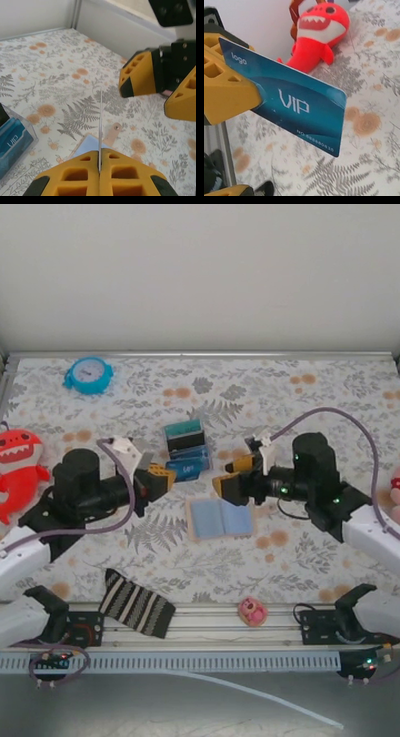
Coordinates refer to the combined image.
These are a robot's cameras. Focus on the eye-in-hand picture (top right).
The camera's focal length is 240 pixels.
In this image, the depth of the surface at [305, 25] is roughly 21.9 inches.
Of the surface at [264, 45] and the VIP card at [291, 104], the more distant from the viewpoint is the surface at [264, 45].
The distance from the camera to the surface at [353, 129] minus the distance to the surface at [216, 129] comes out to -10.5 inches.
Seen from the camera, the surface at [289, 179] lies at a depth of 15.7 inches.
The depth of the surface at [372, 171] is 12.6 inches.
